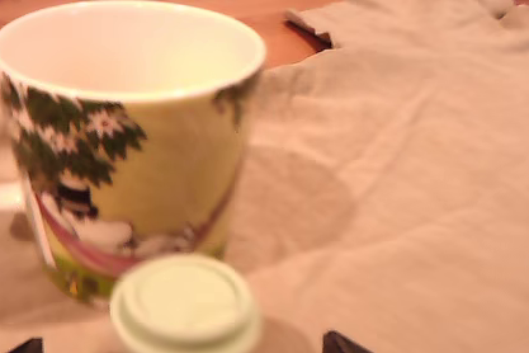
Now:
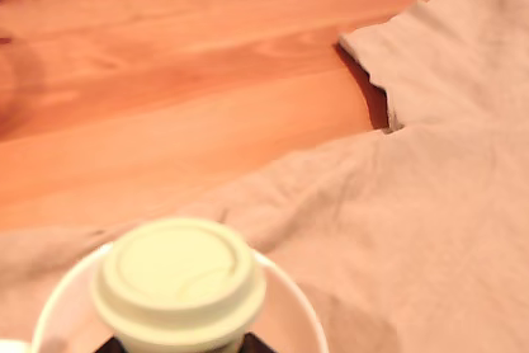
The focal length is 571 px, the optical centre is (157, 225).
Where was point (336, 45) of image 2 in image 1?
[284, 21]
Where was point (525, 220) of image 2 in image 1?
[466, 105]
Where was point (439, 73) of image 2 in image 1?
[377, 29]
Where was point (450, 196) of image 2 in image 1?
[395, 93]
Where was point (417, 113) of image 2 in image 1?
[358, 44]
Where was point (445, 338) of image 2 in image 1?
[400, 174]
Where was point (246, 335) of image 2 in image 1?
on the gripper
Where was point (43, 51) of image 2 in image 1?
hidden
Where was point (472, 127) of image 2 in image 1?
[409, 54]
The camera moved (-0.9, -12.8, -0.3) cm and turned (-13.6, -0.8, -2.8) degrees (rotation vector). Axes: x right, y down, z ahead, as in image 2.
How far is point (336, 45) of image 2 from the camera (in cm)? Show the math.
Match in image 1: (284, 21)
Lens distortion: small
Corrected for the turn = (284, 21) rotated by (13.6, 0.8, 2.8) degrees = (324, -143)
Parallax in y = -143 − 45 = -188 px
Pixels from centre = -143 − 225 = -368 px
Depth = (focal length × move down − pixels from centre × move ahead) / parallax = (571 × (-12.8) − (-368) × (-0.3)) / (-188) = (-7308.8 − 110.4) / (-188) = -7419.2 / (-188) = 39.5 cm
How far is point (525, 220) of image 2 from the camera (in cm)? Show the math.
Match in image 1: (466, 105)
Lens distortion: small
Corrected for the turn = (466, 105) rotated by (13.6, 0.8, 2.8) degrees = (511, -31)
Parallax in y = -31 − 220 = -251 px
Pixels from centre = -31 − 225 = -256 px
Depth = (focal length × move down − pixels from centre × move ahead) / parallax = (571 × (-12.8) − (-256) × (-0.3)) / (-251) = (-7308.8 − 76.8) / (-251) = -7385.6 / (-251) = 29.4 cm
